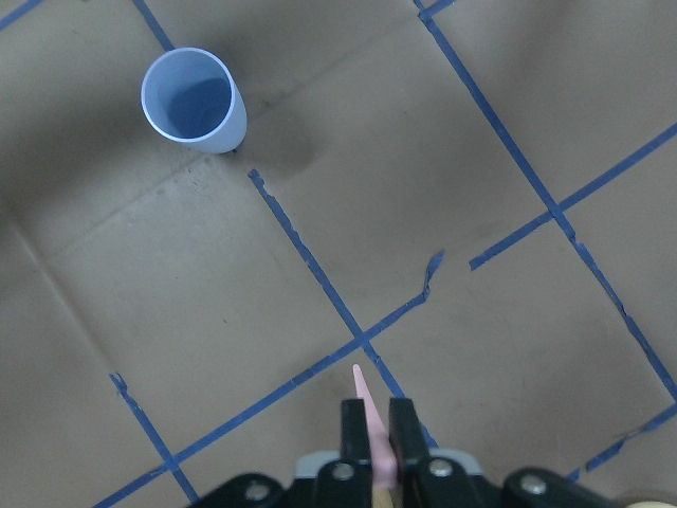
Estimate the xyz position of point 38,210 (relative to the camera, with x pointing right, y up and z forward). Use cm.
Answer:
(-32.4, 4.3, 51.6)

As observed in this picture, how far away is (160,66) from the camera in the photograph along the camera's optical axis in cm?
40.9

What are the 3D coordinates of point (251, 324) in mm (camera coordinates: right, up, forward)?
(-97, -76, 509)

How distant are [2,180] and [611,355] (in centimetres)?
66.2

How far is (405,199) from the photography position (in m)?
0.504

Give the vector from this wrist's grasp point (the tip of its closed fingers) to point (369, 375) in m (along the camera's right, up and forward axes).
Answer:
(0.015, -0.068, 0.346)

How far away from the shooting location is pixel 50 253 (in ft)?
1.691

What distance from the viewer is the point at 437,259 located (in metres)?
0.503

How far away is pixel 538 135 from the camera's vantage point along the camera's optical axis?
0.500 meters

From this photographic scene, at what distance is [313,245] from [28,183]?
0.311 meters

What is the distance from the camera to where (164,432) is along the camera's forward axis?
0.511 meters

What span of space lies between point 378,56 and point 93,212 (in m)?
0.339

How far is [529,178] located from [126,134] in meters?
0.422

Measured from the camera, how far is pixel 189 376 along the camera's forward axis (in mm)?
511

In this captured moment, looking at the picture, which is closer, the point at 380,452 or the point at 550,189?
the point at 380,452

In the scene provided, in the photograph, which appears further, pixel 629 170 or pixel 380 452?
pixel 629 170

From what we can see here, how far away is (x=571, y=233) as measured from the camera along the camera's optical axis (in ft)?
1.638

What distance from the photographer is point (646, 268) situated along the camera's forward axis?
1.629 feet

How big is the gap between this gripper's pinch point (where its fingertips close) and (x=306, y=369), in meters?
0.357

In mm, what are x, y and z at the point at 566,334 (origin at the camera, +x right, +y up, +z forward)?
(227, -86, 499)

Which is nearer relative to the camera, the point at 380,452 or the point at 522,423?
the point at 380,452

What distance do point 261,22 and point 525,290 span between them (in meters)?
0.389

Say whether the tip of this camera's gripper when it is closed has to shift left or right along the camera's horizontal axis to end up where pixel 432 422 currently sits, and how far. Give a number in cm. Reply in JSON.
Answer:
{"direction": "right", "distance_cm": 8.0}

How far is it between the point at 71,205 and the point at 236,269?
0.188 meters

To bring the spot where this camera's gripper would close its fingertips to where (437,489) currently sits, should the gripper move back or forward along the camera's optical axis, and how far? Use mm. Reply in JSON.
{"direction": "back", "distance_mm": 54}
